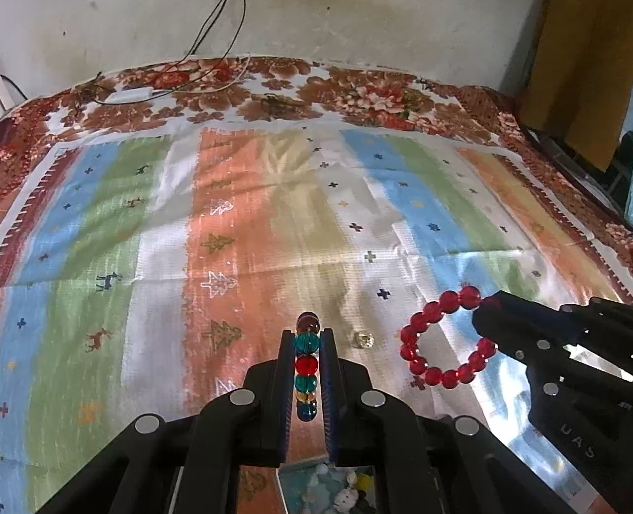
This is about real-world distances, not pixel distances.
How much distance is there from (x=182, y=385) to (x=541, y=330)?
0.924 ft

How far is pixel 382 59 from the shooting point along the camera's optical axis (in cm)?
91.8

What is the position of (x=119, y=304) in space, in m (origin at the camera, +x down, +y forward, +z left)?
(0.053, 0.292, 0.223)

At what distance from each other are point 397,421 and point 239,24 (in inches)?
41.19

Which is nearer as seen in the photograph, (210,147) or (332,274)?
(332,274)

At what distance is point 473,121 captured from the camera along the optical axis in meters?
0.898

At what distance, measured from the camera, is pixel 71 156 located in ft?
1.588

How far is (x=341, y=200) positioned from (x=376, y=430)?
1.430 feet

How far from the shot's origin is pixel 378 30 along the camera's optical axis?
2.710 feet

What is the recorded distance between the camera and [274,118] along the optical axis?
674 millimetres

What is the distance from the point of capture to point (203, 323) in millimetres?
300

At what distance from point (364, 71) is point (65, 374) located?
1103 millimetres

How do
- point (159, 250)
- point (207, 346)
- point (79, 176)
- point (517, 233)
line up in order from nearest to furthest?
point (207, 346)
point (159, 250)
point (79, 176)
point (517, 233)

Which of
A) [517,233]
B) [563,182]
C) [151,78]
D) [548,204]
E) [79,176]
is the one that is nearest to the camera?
[79,176]

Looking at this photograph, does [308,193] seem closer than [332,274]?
No

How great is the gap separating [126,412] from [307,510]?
181 mm

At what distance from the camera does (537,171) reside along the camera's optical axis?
2.616 ft

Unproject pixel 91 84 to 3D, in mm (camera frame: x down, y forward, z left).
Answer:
(-564, 661, 710)

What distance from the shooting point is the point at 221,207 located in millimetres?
429

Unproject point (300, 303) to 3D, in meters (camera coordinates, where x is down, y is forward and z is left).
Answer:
(0.052, 0.338, 0.018)

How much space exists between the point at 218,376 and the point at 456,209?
1.615ft

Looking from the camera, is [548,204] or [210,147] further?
[548,204]

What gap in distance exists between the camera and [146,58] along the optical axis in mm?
717
